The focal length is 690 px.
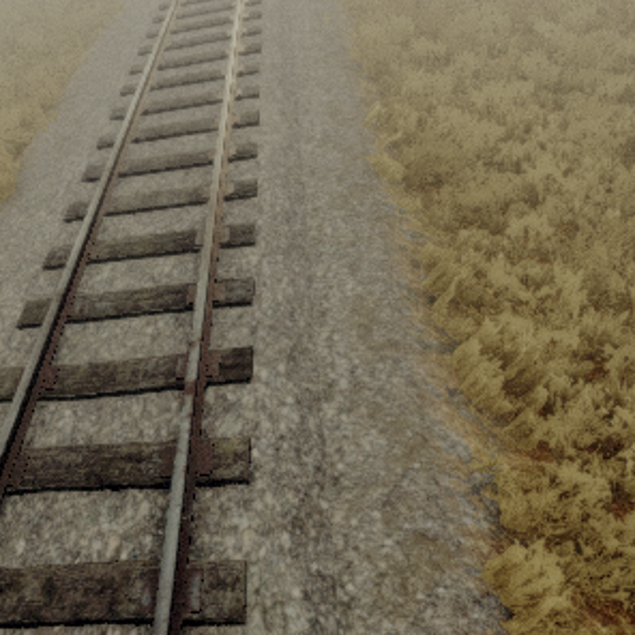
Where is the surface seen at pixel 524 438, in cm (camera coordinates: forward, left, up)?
(599, -161, -99)

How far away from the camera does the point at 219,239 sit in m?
7.64

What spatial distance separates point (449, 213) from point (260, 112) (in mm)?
3671

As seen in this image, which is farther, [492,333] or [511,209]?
[511,209]

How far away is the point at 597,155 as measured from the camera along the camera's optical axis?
8853mm

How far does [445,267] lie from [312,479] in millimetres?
2952

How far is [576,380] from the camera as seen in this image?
6.51m

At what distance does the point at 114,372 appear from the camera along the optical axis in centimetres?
604

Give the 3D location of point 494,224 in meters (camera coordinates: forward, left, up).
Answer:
(8.59, -1.97, 1.09)

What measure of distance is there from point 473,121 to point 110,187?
491cm

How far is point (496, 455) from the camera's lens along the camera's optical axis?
556 centimetres

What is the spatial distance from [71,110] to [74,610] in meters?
10.1

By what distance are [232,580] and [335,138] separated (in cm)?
691

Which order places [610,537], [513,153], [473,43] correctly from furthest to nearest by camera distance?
[473,43] → [513,153] → [610,537]

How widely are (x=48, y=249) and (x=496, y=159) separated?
19.0 ft

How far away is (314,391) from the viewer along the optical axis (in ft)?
19.5

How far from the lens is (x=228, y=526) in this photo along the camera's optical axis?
4.79 metres

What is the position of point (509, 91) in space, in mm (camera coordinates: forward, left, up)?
(10500, -2602, 3207)

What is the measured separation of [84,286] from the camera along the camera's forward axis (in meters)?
7.25

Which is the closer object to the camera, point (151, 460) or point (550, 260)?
point (151, 460)

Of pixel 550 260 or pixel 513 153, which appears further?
pixel 513 153

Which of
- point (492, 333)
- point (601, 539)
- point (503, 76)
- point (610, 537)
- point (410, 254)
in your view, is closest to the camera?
point (610, 537)

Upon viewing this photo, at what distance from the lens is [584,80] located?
424 inches
